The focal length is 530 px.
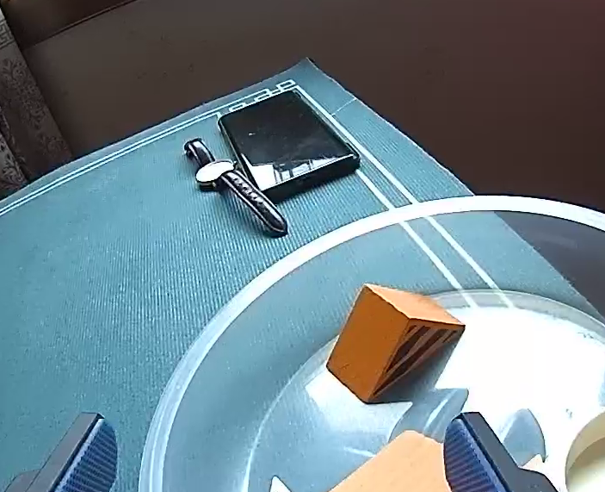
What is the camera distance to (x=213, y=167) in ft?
1.316

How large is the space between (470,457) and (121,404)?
0.198 meters

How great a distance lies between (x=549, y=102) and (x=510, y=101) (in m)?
0.050

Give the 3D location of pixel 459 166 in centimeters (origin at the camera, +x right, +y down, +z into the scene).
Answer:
(21.5, -10.9, 70.0)

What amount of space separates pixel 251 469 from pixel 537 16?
22.59 inches

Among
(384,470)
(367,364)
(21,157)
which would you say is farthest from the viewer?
(21,157)

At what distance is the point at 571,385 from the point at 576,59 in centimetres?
50.6

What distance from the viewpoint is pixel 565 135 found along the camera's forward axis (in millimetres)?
611

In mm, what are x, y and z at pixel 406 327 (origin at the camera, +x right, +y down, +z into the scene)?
(40, 31, 202)

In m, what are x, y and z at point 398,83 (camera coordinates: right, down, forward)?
(0.124, -0.211, 0.659)

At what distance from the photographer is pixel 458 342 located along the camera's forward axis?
0.220 meters

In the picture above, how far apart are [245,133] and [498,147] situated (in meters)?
0.384

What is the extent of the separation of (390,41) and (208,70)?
0.894 feet

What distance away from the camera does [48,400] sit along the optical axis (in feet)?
0.857

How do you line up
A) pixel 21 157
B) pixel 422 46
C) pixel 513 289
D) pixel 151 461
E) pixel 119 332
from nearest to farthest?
1. pixel 151 461
2. pixel 513 289
3. pixel 119 332
4. pixel 422 46
5. pixel 21 157

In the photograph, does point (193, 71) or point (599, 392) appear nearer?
point (599, 392)

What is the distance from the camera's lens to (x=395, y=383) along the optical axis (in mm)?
213

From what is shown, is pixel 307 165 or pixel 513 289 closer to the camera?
pixel 513 289

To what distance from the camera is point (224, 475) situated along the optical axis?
0.631ft

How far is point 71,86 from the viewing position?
84.6 centimetres

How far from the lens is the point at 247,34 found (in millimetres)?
685

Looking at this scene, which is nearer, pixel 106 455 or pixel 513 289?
pixel 106 455

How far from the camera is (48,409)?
0.256m
